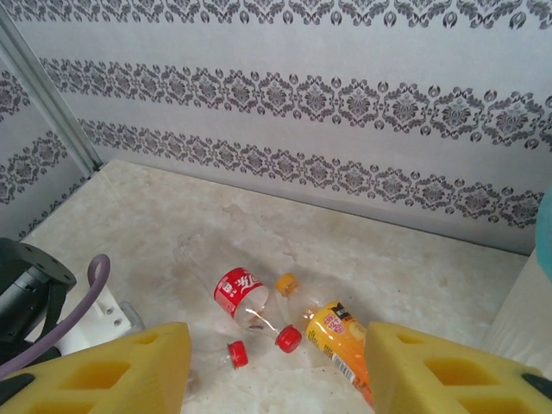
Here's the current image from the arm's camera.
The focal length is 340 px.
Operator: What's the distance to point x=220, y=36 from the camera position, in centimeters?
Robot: roughly 46.2 centimeters
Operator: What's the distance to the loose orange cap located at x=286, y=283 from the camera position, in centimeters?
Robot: roughly 46.3 centimeters
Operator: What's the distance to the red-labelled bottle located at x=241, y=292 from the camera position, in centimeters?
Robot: roughly 44.2 centimeters
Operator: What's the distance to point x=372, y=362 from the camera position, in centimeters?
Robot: roughly 8.9 centimeters
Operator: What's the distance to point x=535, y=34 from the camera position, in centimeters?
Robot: roughly 32.5 centimeters
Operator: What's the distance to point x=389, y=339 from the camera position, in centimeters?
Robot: roughly 7.9 centimeters
